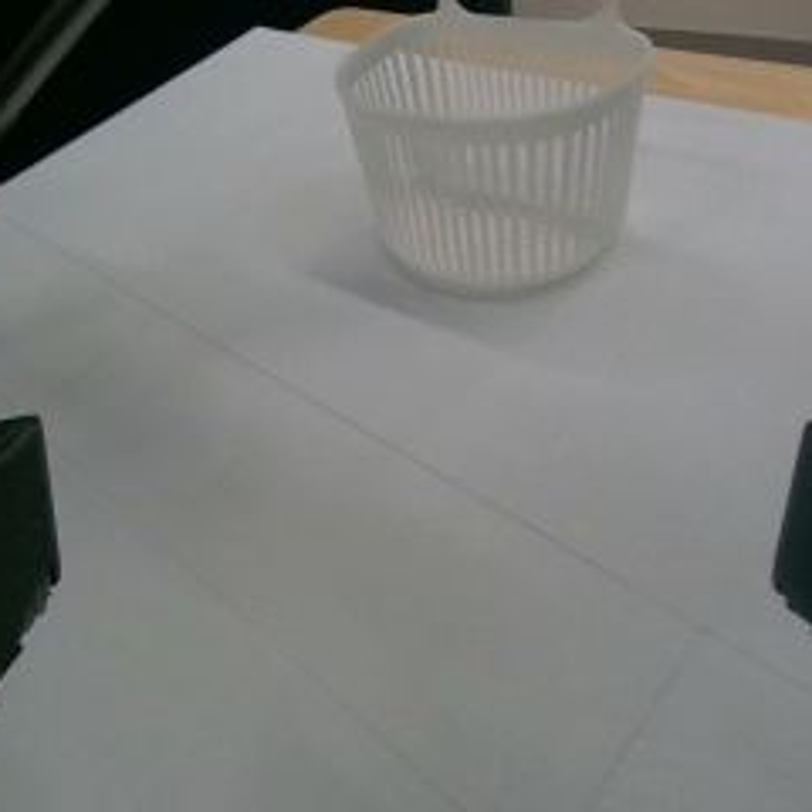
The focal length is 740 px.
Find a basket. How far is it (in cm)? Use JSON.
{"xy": [492, 99], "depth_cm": 38.0}
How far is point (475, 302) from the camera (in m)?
0.36
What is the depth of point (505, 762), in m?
0.22
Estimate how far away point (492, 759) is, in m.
0.22
